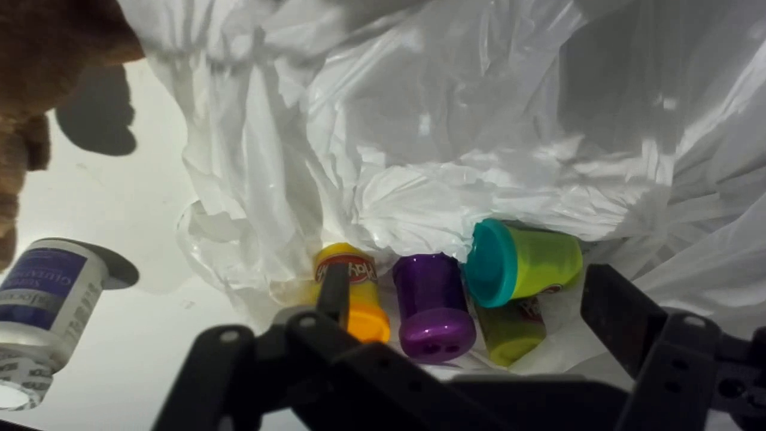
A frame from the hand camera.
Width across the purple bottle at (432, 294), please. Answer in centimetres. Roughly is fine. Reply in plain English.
The width across the purple bottle at (432, 294) works out to 4 centimetres.
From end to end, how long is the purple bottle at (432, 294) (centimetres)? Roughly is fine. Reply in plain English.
Measured end to end, the purple bottle at (432, 294) is approximately 7 centimetres.
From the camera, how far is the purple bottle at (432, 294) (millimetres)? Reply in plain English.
The distance between the lens and the purple bottle at (432, 294) is 256 millimetres.
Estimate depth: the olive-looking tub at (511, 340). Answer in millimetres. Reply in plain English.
The olive-looking tub at (511, 340) is at a depth of 256 millimetres.
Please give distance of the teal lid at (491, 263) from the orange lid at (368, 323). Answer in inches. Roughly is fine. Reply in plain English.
The orange lid at (368, 323) lies at a distance from the teal lid at (491, 263) of about 3 inches.
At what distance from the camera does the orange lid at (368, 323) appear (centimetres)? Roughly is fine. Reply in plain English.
The distance between the lens and the orange lid at (368, 323) is 24 centimetres.
